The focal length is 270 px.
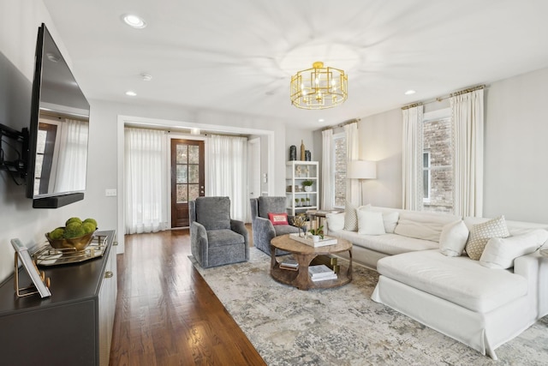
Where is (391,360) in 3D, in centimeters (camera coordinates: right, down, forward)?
(81, 122, 186)

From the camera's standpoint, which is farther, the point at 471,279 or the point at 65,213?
the point at 65,213

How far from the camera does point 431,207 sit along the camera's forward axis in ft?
14.9

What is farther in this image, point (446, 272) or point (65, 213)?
point (65, 213)

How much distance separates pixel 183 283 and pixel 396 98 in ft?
13.8

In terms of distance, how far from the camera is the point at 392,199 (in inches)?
202

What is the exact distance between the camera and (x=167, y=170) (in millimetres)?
6648

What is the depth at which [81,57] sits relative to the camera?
9.55 feet

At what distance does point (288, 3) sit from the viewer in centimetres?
204

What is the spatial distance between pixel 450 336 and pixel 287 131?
17.8 ft

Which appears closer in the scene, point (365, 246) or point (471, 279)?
point (471, 279)

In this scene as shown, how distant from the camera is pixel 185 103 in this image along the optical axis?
4.62 m

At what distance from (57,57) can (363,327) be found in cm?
294

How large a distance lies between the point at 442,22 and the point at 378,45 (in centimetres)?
55

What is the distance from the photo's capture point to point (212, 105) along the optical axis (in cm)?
477

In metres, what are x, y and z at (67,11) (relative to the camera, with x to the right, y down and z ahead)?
(-1.65, -1.36, 2.14)

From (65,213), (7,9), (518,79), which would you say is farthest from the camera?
(518,79)

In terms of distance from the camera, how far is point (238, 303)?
271cm

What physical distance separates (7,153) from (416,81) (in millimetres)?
4240

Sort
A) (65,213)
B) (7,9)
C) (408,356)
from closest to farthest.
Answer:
(7,9), (408,356), (65,213)

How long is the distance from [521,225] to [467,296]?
1540 millimetres

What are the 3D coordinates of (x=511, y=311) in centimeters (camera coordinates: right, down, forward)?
(185, 100, 209)

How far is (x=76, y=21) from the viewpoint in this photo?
2.29 metres
